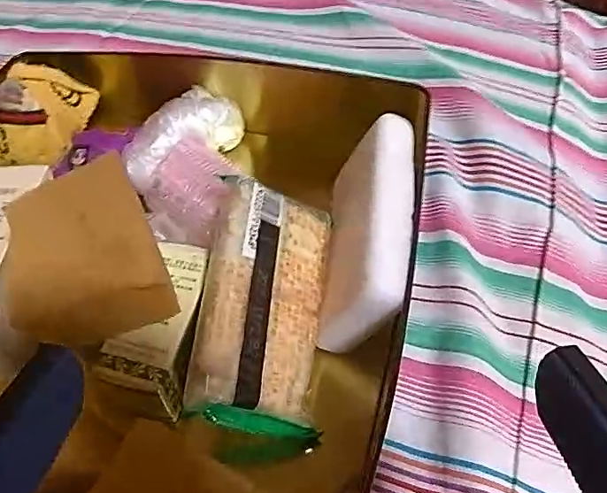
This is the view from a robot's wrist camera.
[INFO] 3D distance between the spot at pixel <197, 402> and the spot at pixel <509, 20>: 36.4 cm
[INFO] greater camera distance (the spot at pixel <522, 65>, the spot at pixel <197, 402>): the spot at pixel <522, 65>
[INFO] the spot at pixel <383, 478> depth (from camera): 19.8 cm
